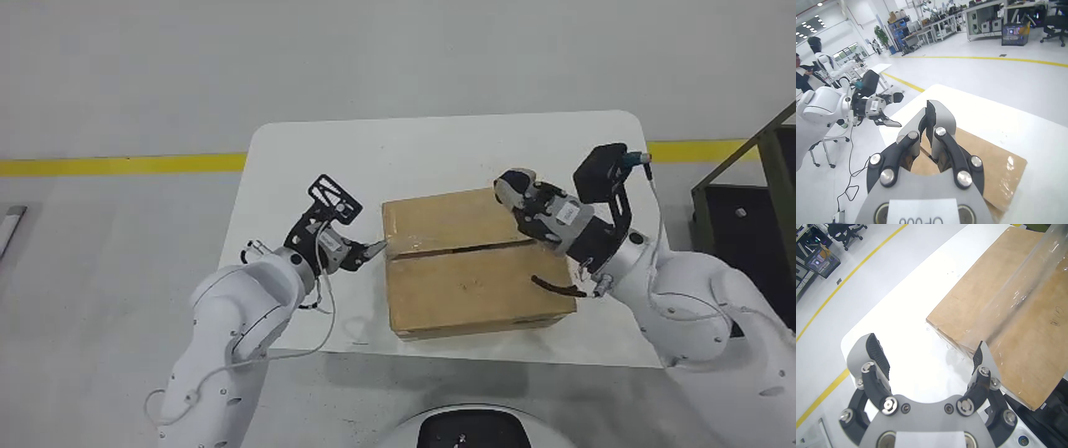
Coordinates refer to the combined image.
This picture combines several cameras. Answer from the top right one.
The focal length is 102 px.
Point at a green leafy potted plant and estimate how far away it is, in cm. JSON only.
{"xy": [881, 37], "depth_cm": 538.6}
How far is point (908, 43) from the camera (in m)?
4.799
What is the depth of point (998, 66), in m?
1.729
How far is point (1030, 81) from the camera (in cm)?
124.4
